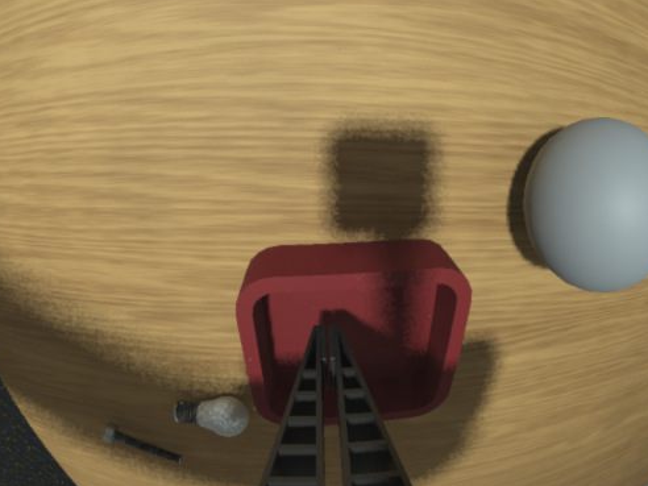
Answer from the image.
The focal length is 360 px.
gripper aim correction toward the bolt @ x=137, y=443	left by 124 mm and down by 116 mm
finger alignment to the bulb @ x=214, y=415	left by 57 mm and down by 59 mm
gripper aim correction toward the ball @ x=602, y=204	right by 82 mm and up by 66 mm
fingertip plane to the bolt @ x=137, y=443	14 mm
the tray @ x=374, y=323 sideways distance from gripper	right by 22 mm
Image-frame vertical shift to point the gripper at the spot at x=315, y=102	up
